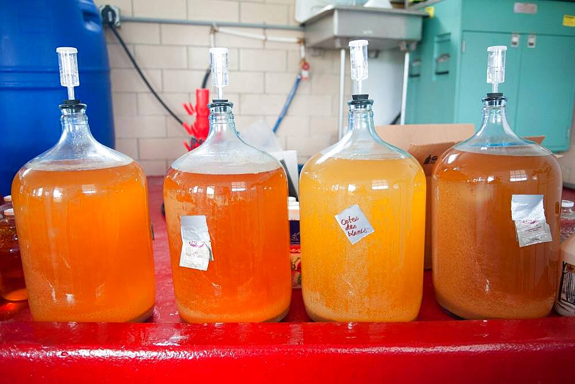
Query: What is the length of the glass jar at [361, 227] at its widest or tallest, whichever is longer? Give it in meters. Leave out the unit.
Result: 0.46
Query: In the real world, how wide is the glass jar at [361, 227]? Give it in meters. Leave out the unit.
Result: 0.25
